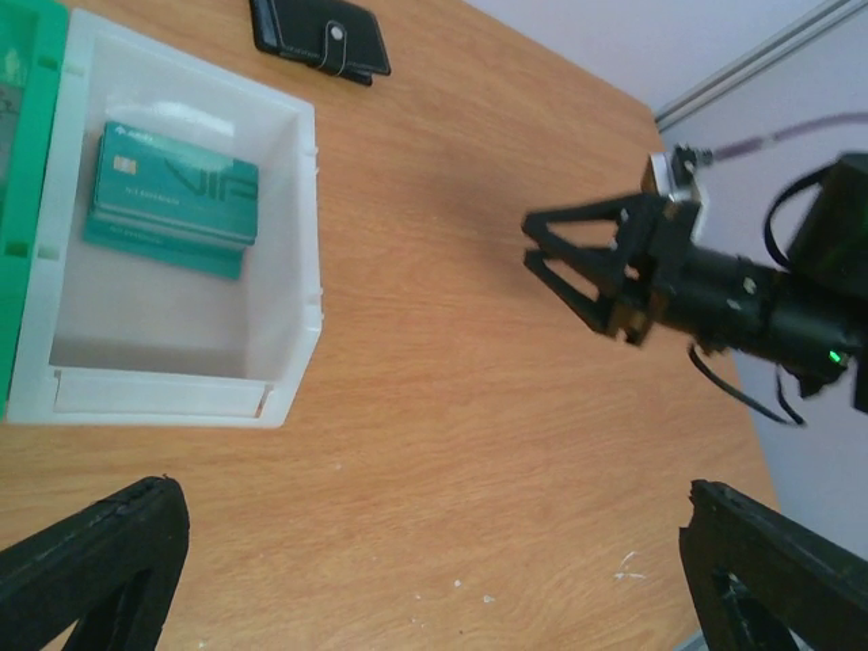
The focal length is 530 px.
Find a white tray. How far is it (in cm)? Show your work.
Location: (292, 258)
Edge pixels: (160, 44), (160, 425)
Apparent span = 425 − 44 = 381 px
Real span ≈ 18.6 cm
Distance = focal length × real span / apparent span = 530 × 18.6 / 381 = 25.9 cm
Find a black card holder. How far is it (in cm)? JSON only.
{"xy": [322, 37], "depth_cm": 41.7}
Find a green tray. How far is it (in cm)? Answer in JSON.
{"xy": [27, 202], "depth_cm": 20.2}
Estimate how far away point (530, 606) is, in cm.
39.1
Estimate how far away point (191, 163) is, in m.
0.313
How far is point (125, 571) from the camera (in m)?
0.077
